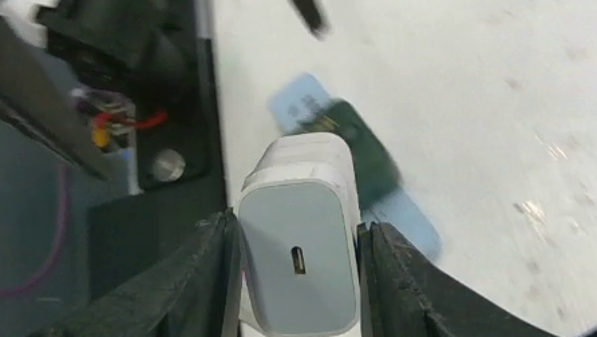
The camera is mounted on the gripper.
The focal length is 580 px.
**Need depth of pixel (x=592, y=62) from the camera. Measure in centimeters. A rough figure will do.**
Roughly 41cm from the viewpoint.

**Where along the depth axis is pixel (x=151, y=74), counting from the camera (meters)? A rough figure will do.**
0.48m, roughly.

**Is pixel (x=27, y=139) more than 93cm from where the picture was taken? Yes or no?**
no

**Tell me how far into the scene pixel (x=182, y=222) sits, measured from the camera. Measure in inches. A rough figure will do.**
19in, roughly.

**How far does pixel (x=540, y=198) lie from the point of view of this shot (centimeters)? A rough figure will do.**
40cm from the camera.

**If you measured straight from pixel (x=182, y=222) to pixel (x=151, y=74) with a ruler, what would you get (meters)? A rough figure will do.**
About 0.12m apart.

